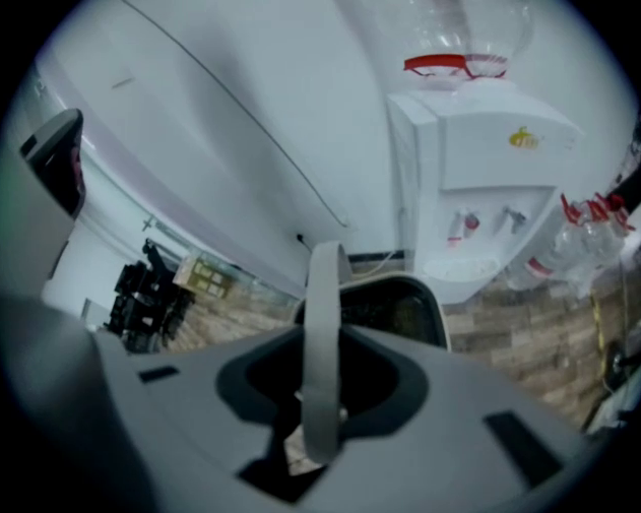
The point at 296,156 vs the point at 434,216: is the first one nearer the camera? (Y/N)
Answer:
N
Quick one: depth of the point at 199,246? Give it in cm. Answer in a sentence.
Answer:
Looking through the camera, the point at 199,246 is about 46.4cm away.
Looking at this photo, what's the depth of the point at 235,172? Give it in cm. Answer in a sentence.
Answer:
The point at 235,172 appears at a camera distance of 49.7cm.
